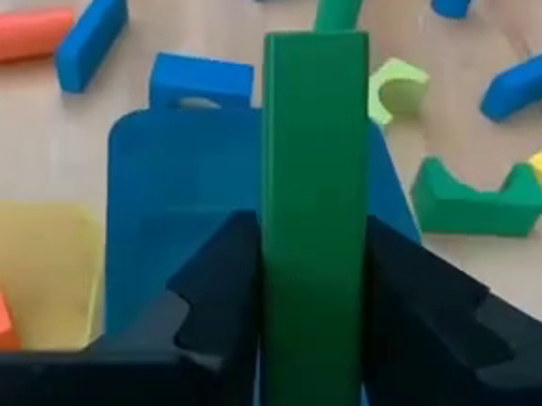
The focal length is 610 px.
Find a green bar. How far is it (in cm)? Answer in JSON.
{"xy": [315, 62], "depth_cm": 8.4}
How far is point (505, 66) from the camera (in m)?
0.44
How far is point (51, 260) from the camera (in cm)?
26.2
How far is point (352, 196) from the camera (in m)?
0.09
